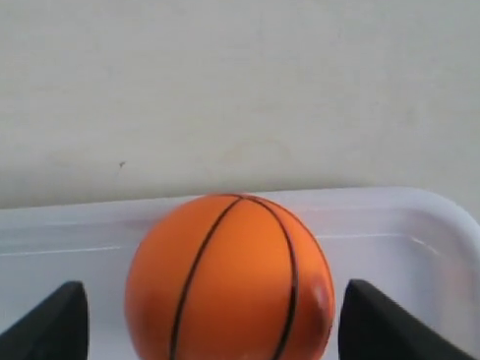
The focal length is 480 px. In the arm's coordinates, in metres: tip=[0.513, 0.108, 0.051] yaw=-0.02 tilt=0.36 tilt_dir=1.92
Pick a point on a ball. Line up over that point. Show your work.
Ball: at (230, 301)
Going straight down, the gripper lands at: (214, 316)
Offset right in the picture ≈ 0.004 m
Offset up in the picture ≈ 0.006 m
Picture right, in the arm's axes = (cos(yaw), sin(yaw)) = (cos(-0.02), sin(-0.02)) = (1.000, -0.020)
Picture up, in the arm's axes = (-sin(yaw), cos(yaw)) = (0.020, 1.000)
Move = offset right · picture right + offset up · picture up = 0.004 · (1.000, -0.020) + 0.006 · (0.020, 1.000) = (0.004, 0.006) m
New position = tip + move = (0.513, 0.108) + (0.004, 0.006) = (0.517, 0.114) m
Distance to move = √(0.004² + 0.006²) = 0.007 m
Lined up to begin with (within 0.02 m)? 0.007 < 0.02, so yes
